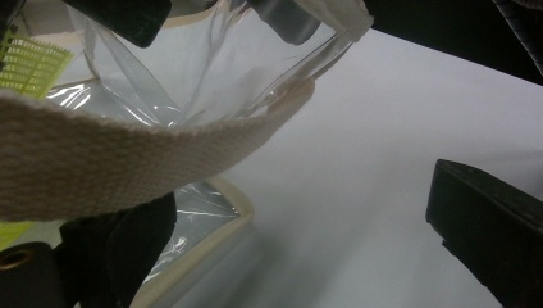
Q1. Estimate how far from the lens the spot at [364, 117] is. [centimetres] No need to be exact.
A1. Its depth is about 30 centimetres.

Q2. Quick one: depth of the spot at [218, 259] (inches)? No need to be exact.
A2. It's roughly 6 inches from the lens.

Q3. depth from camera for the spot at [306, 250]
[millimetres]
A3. 176 millimetres or so.

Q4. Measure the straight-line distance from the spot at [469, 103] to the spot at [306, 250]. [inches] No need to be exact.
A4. Estimated: 13 inches.

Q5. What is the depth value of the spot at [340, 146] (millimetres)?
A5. Its depth is about 259 millimetres.

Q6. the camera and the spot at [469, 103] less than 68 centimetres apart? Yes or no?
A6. Yes.

